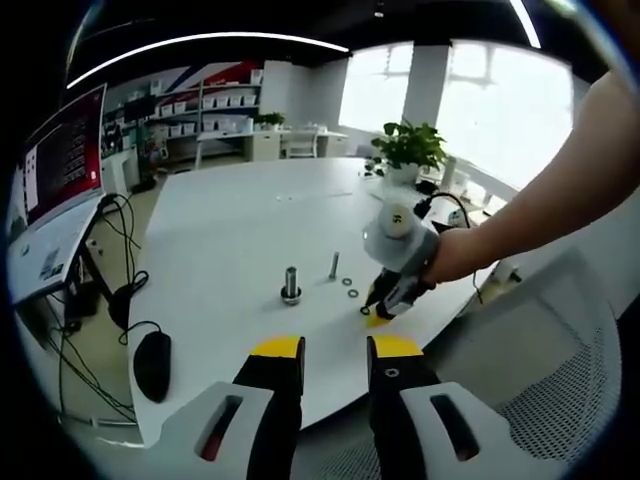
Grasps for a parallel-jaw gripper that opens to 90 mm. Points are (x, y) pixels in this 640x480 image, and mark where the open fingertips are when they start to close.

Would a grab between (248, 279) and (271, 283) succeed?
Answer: No

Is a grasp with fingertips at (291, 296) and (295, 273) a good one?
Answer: Yes

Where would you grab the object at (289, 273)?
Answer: [[279, 286], [302, 285]]

